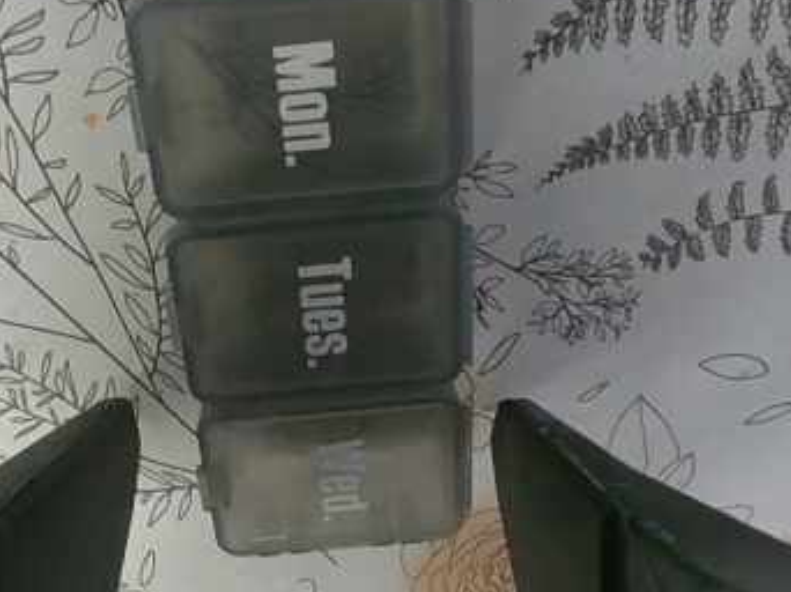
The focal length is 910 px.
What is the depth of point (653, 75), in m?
0.13
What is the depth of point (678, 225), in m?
0.14
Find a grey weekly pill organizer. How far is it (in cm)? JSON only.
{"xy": [301, 91], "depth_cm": 10.6}
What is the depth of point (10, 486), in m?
0.10
